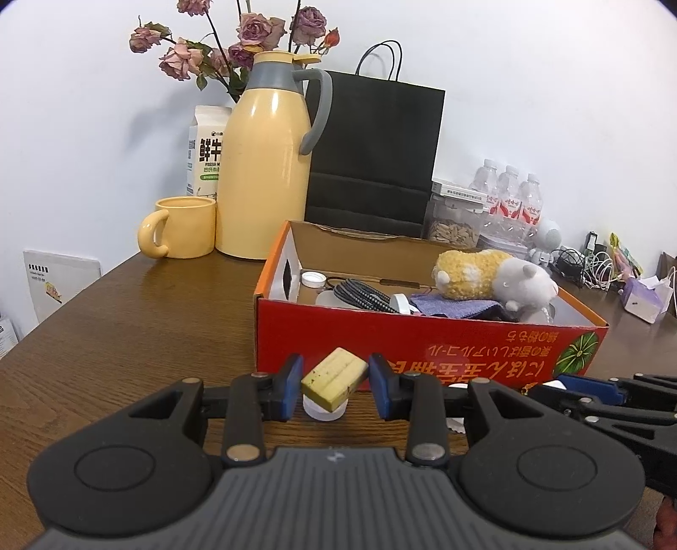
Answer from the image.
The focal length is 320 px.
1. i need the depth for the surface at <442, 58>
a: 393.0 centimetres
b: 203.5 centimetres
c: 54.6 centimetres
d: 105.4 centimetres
c: 54.6 centimetres
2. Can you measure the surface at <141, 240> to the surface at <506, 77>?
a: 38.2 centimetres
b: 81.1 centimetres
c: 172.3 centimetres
b: 81.1 centimetres
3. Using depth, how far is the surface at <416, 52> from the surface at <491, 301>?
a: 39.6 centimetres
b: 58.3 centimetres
b: 58.3 centimetres
